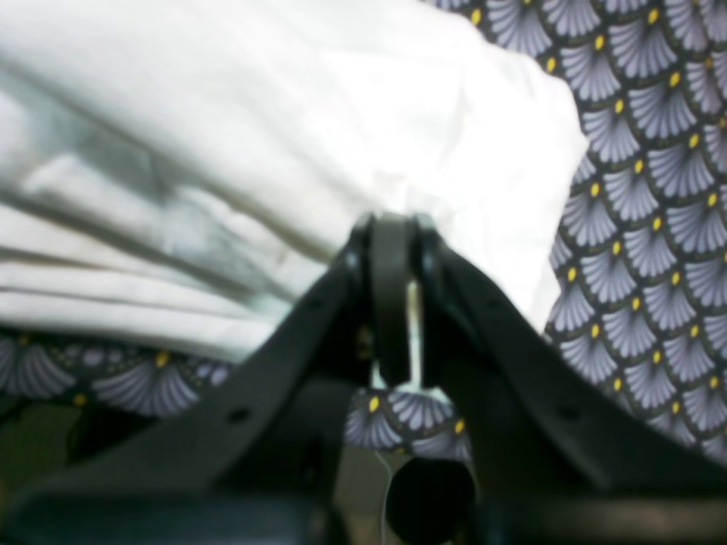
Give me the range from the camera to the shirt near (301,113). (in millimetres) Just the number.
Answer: 121
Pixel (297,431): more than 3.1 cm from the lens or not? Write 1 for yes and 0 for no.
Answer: 1
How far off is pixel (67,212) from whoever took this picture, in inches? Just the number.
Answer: 5.2
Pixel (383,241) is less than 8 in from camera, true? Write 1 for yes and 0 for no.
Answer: 1
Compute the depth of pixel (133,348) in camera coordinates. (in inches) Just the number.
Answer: 5.7
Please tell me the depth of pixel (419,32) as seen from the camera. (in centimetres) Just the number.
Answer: 13.6
